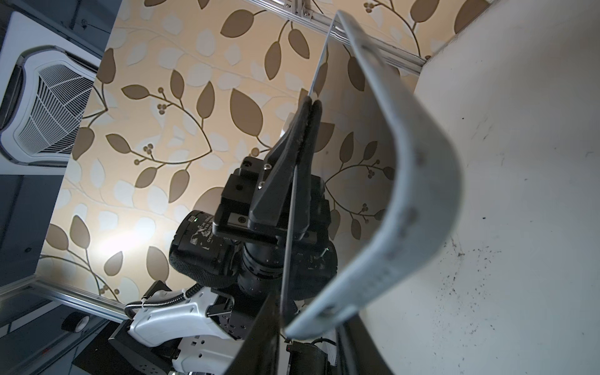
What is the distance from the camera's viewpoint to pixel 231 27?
675 mm

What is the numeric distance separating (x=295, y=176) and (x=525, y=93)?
34.2 centimetres

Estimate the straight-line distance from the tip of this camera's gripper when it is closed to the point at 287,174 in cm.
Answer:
7.1

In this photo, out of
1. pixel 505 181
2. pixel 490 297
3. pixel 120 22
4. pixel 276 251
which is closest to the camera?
pixel 276 251

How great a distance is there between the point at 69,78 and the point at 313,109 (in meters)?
2.402

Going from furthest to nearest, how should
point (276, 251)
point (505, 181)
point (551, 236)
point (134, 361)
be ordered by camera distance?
point (134, 361), point (505, 181), point (551, 236), point (276, 251)

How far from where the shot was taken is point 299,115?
131mm

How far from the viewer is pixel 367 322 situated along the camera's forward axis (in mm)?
459

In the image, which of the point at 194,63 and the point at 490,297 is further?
the point at 194,63

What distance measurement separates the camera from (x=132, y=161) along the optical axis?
2.199ft

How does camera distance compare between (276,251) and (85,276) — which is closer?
(276,251)

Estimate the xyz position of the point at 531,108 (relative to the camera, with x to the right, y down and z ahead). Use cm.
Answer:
(28.0, -8.7, 26.2)

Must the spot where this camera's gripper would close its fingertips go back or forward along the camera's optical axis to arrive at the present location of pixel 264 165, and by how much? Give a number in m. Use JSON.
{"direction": "forward", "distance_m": 0.083}

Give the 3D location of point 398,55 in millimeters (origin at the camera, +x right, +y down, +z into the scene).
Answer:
(289, -380, 669)

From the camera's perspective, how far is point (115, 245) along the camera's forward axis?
0.677 metres

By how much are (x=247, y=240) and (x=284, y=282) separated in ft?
0.284

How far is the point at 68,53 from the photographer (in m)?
1.531

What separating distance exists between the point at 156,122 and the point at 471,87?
0.835 m

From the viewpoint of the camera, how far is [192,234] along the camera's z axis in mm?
212

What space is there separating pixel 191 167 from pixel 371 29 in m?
0.687

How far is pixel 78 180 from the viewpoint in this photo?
0.665 metres

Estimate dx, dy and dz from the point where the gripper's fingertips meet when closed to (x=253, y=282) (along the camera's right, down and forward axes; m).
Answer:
(-0.053, 0.043, 0.117)

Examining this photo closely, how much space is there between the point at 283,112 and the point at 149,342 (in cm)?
59.9

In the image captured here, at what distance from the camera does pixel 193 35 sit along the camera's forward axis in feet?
2.199

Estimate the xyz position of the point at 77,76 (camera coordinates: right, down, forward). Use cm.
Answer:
(-177.9, -76.6, 162.6)

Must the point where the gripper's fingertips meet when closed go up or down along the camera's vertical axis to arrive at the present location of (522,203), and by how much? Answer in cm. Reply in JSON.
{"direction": "up", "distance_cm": 2.8}

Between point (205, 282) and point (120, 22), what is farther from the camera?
point (120, 22)
